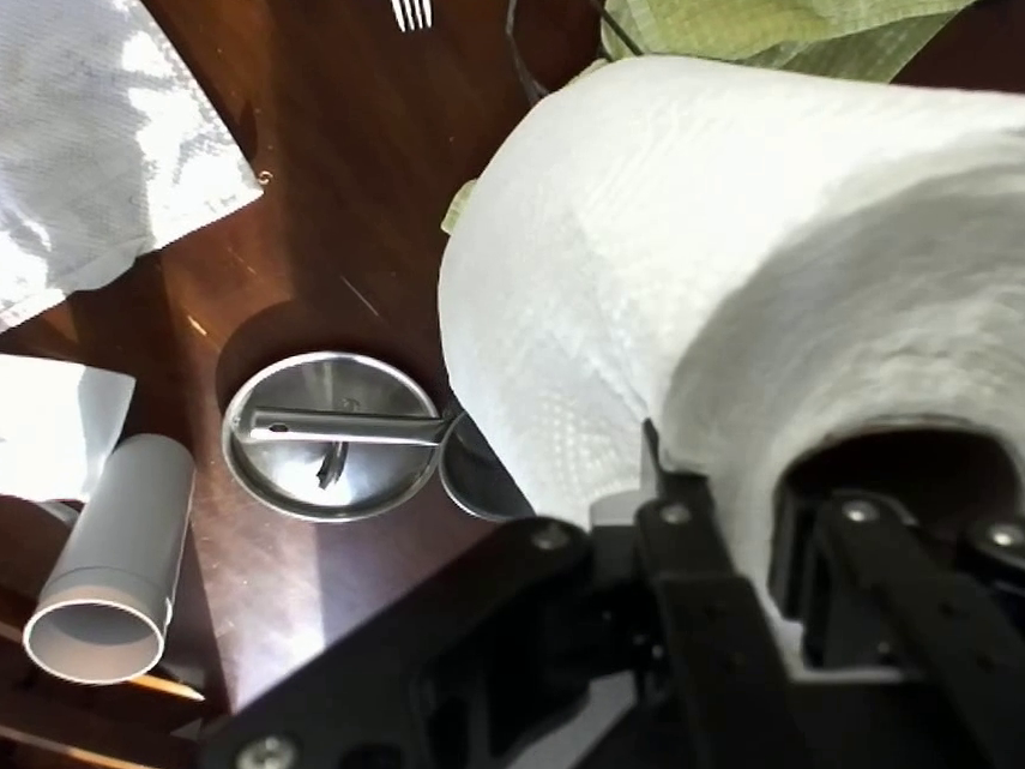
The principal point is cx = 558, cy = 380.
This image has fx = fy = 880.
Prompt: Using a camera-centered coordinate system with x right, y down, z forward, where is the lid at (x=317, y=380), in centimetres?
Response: (-20.7, -0.2, 74.6)

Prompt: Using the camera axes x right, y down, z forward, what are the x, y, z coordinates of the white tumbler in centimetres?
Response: (-34.6, 18.7, 65.0)

